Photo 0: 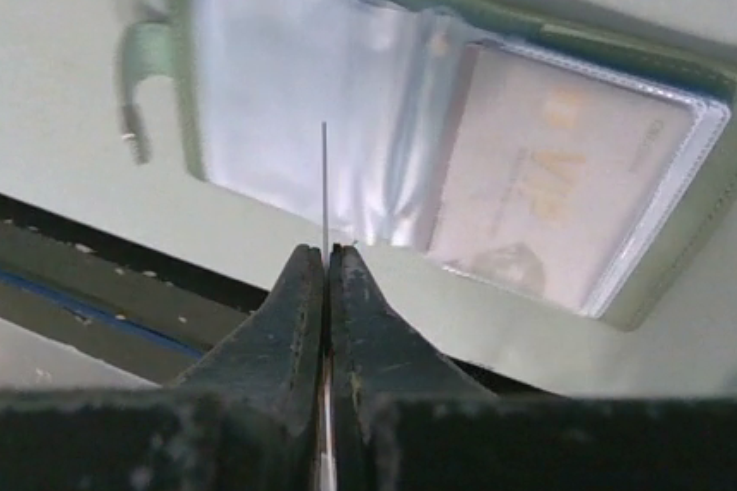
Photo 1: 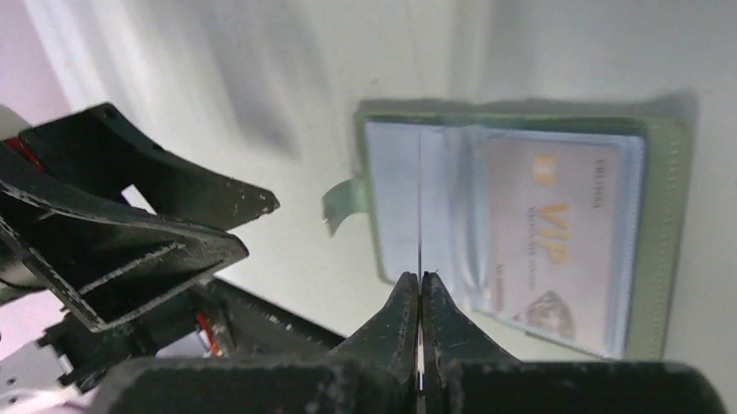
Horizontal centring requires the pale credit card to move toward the left.
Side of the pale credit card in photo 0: right.
